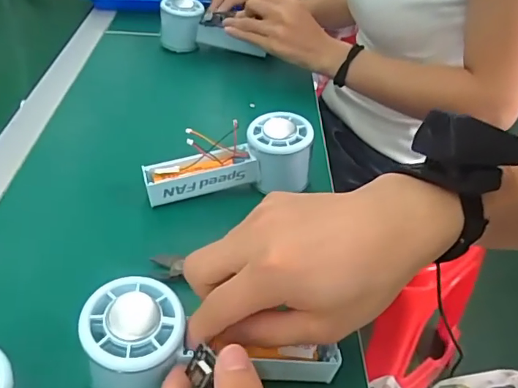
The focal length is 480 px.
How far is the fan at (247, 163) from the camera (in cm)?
43.5
